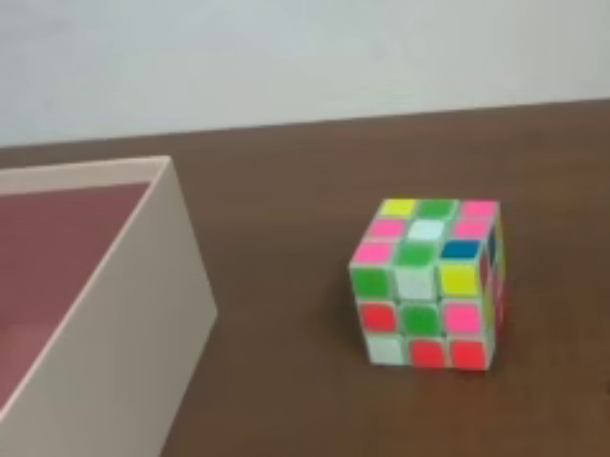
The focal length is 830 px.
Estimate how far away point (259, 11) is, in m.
0.598
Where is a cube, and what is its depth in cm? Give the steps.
Pixel: (430, 264)
Edges: (427, 200), (427, 366)
Span in the image = 366 - 200 = 166 px
Real span ~ 7.6 cm
Depth = focal length * real span / span in the image = 830 * 7.6 / 166 = 38.0 cm
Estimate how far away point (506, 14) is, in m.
0.590
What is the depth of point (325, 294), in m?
0.437
